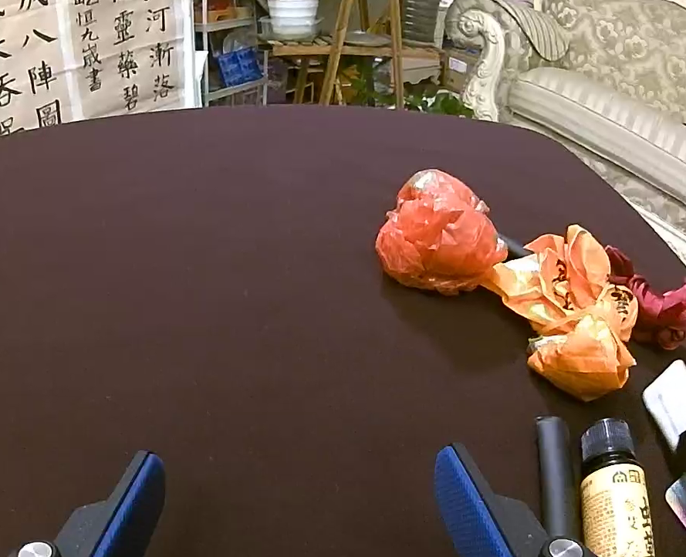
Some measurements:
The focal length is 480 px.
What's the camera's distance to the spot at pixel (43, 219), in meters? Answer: 0.232 meters
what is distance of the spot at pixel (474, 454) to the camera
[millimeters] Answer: 148 millimeters
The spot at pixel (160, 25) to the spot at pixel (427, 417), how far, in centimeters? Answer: 118.2 centimeters
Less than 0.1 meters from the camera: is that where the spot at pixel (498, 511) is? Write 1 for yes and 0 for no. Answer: 1
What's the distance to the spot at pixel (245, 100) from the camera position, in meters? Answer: 1.606 meters
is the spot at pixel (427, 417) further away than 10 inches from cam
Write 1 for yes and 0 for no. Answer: 0
